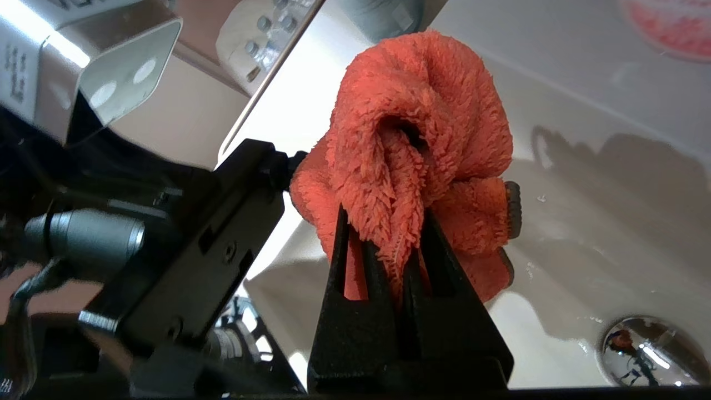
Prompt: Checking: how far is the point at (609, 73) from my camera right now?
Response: 9.6 inches

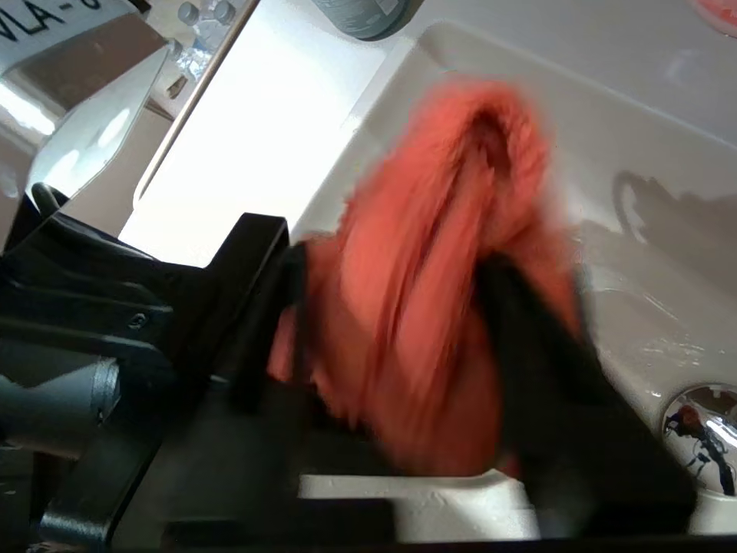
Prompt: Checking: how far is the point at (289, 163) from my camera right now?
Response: 17.6 inches

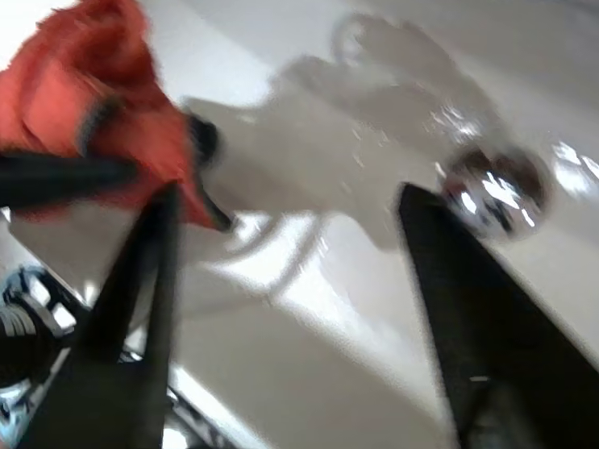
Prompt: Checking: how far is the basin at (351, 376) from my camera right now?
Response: 15.7 inches

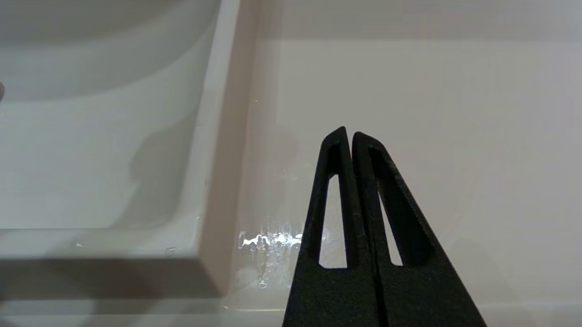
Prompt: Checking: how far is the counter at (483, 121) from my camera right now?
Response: 11.6 inches

